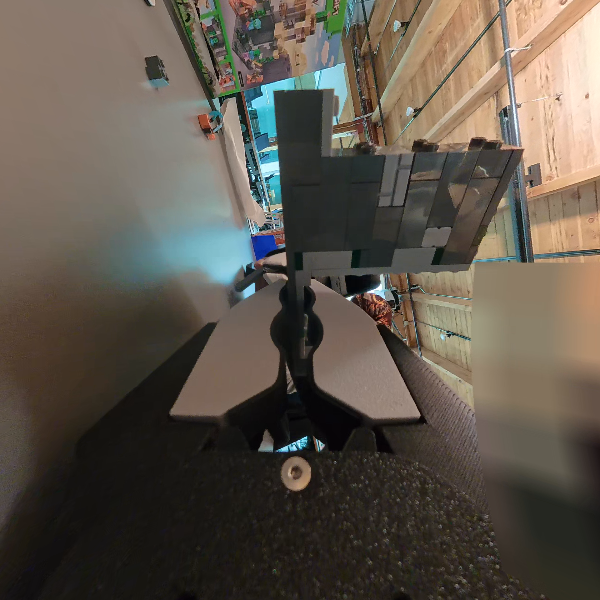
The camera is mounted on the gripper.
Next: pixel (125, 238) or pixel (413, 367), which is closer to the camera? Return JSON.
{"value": "pixel (413, 367)"}
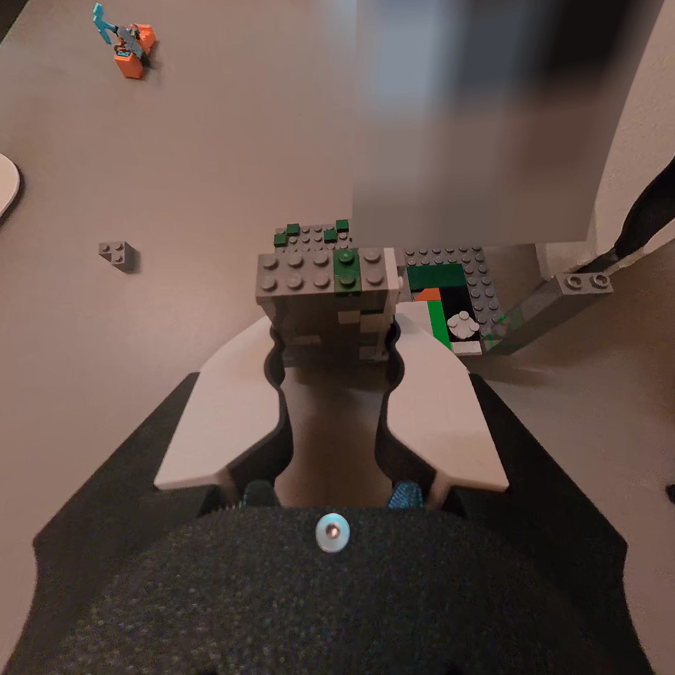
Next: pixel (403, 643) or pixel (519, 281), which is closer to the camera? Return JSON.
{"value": "pixel (403, 643)"}
